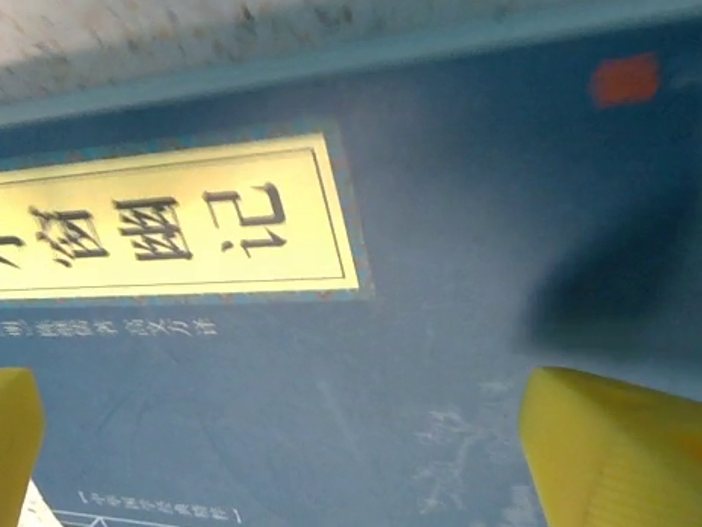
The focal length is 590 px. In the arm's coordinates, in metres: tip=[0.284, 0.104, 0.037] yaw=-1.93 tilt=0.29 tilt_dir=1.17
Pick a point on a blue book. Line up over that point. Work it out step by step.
Blue book: pixel (419, 293)
Going straight down, the gripper lands at: (308, 320)
Error right in the picture: about 0.019 m
Error up in the picture: about 0.009 m
Picture right, in the arm's axes = (cos(yaw), sin(yaw)) = (cos(-1.93), sin(-1.93)) = (-0.352, -0.936)
Picture up, in the arm's axes = (-sin(yaw), cos(yaw)) = (0.936, -0.352)
Move = error right * picture right + error up * picture up = 0.019 * (-0.352, -0.936) + 0.009 * (0.936, -0.352) = (0.002, -0.021) m
Goal = tip + move = (0.284, 0.104) + (0.002, -0.021) = (0.286, 0.083) m
Distance to move = sqrt(0.002^2 + (-0.021)^2) = 0.021 m
Lined up already (within 0.02 m)? 0.021 >= 0.02, so no
